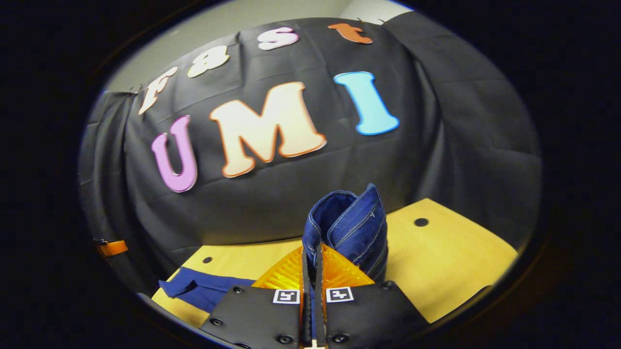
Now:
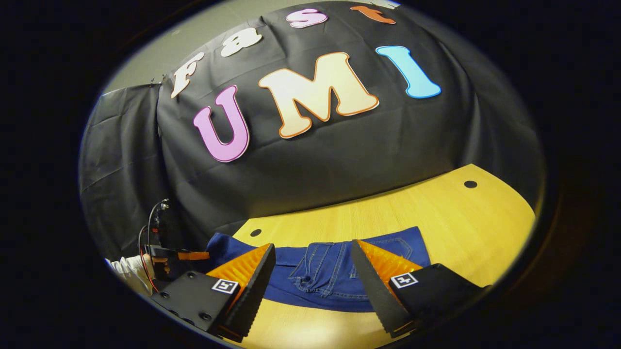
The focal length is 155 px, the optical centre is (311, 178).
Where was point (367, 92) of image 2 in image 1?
[314, 130]
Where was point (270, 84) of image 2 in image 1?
[220, 117]
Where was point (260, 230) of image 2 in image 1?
[211, 258]
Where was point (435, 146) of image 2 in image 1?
[387, 184]
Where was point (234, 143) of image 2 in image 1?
[184, 176]
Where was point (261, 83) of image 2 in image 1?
[212, 115]
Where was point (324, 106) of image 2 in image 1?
[268, 146]
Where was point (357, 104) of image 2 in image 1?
[301, 144]
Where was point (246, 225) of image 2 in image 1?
[199, 251]
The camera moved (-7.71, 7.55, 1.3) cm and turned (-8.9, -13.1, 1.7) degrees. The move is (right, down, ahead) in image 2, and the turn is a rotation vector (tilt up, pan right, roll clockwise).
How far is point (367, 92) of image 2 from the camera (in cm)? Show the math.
In image 1: (314, 130)
Lens distortion: too large to triangulate
Depth ≈ 41.3 cm
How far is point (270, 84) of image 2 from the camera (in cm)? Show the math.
In image 1: (220, 117)
Lens distortion: too large to triangulate
Depth ≈ 44.9 cm
